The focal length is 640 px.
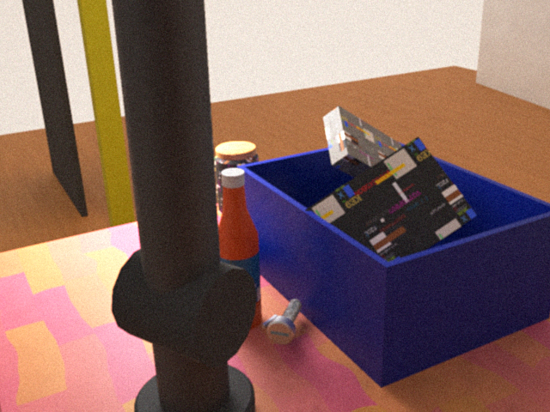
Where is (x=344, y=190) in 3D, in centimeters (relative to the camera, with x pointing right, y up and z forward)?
(9.5, 2.1, 87.2)

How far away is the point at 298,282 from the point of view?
3.049 ft

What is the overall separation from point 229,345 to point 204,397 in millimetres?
71

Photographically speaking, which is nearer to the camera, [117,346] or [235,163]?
[117,346]

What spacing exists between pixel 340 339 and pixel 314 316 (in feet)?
0.225

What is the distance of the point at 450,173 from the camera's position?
1.018 meters

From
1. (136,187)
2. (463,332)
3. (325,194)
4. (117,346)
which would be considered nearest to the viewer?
(136,187)

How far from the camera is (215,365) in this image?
65.1 centimetres

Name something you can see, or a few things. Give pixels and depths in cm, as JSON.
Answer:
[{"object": "box", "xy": [398, 204], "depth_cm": 86.4}, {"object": "bolt", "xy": [284, 324], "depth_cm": 85.7}]

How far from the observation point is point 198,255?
2.047ft

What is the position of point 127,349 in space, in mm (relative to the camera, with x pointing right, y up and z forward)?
(-202, -198, 874)

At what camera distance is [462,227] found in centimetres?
102.0

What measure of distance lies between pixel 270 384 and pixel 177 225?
0.296m

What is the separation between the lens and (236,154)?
47.62 inches

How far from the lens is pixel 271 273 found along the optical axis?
3.319ft

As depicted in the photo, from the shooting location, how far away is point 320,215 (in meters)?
0.866

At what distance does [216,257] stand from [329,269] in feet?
0.761

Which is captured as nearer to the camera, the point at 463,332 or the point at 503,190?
the point at 463,332
